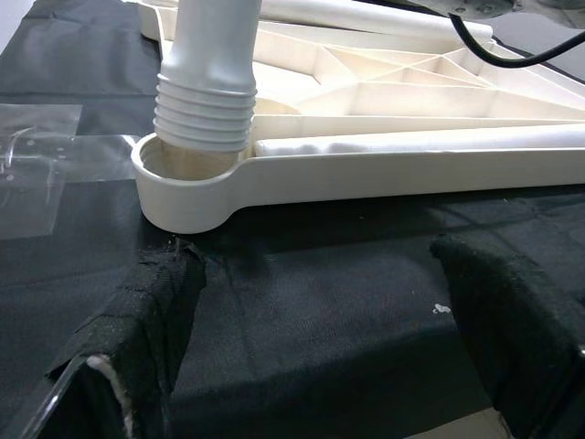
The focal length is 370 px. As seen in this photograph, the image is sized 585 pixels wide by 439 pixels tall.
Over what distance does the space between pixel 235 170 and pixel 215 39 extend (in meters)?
0.06

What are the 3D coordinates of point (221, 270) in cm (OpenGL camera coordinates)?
(-3.6, -2.5, -18.0)

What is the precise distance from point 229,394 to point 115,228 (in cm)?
10.2

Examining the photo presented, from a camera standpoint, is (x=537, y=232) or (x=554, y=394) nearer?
(x=554, y=394)

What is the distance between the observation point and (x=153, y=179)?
0.597 ft

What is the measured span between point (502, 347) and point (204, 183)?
149mm

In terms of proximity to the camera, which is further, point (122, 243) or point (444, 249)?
point (122, 243)

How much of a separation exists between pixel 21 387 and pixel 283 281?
10.7 cm

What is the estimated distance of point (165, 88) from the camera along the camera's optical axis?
0.17 metres

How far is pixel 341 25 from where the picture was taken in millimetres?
466

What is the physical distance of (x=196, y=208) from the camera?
18.6cm

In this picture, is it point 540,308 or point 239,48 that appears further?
point 239,48

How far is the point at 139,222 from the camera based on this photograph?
193 mm

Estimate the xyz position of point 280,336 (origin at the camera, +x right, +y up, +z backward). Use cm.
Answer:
(-0.7, -5.0, -15.8)

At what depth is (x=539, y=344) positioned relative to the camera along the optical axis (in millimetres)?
65

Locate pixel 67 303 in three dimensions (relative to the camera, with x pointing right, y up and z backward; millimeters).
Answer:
(-93, -34, -151)

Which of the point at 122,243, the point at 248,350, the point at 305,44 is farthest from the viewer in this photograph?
the point at 305,44

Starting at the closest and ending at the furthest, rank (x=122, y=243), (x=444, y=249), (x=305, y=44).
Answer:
(x=444, y=249) → (x=122, y=243) → (x=305, y=44)

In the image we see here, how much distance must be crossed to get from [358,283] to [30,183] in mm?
186

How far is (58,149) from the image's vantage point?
22.9cm

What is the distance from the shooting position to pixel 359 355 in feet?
0.53

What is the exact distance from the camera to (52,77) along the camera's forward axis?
11.87 inches

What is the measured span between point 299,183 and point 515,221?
0.508 ft
